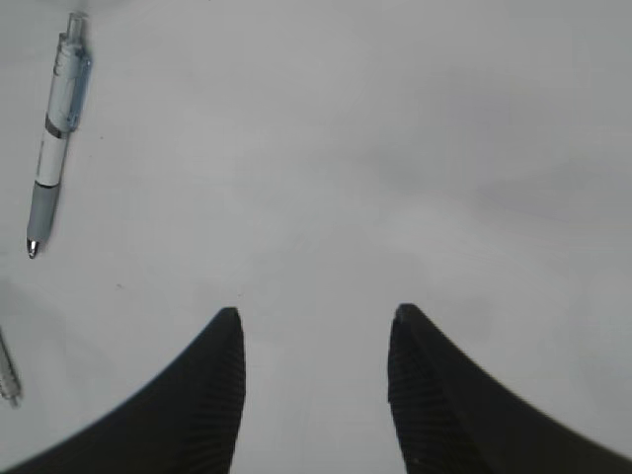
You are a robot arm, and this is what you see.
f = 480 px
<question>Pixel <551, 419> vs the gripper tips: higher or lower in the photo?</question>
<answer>Lower</answer>
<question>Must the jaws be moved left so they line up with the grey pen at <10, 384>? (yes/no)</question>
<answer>Yes</answer>
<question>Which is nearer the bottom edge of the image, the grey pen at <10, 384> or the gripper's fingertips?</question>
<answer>The grey pen at <10, 384></answer>
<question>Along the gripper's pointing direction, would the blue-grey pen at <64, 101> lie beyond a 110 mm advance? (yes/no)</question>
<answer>Yes</answer>
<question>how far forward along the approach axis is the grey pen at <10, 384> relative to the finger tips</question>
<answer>17.7 cm</answer>
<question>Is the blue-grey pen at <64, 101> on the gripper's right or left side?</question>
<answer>Left</answer>
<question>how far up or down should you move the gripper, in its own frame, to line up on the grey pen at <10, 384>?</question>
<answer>18.1 cm down</answer>
